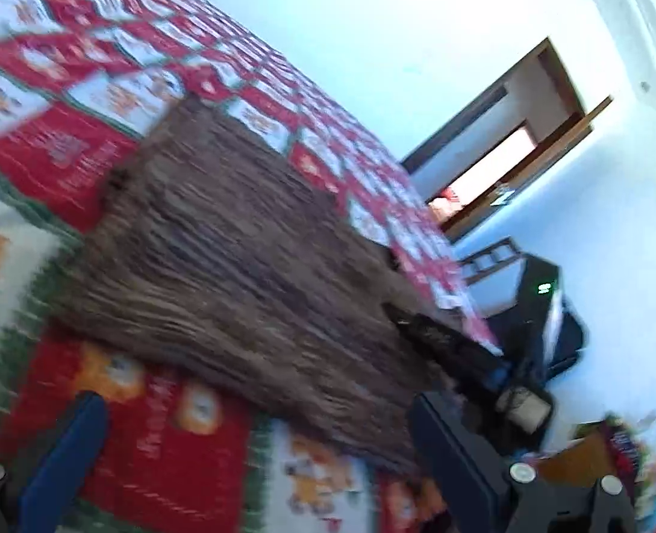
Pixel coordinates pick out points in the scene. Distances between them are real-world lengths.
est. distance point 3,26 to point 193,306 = 27.2 cm
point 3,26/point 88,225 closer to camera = point 88,225
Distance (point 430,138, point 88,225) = 232.5 cm
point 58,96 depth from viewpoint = 16.4 cm
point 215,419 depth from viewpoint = 12.3 cm
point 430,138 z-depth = 218.1 cm
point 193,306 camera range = 14.2 cm
